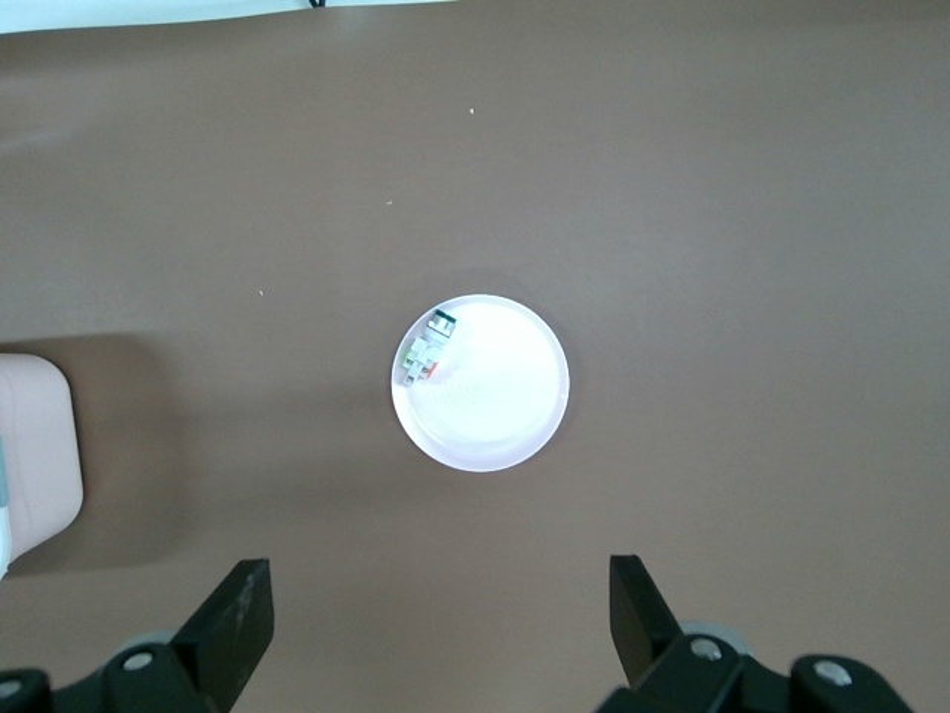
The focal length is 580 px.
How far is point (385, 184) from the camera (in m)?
0.605
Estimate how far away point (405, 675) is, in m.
0.631
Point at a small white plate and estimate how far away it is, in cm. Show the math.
Pixel: (493, 401)
Edges: (392, 383), (569, 383)
Size in the image = 569 - 392 = 177 px
Physical size ≈ 18.4 cm
Distance = focal length × physical size / size in the image = 580 × 18.4 / 177 = 60.3 cm
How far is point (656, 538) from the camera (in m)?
0.617
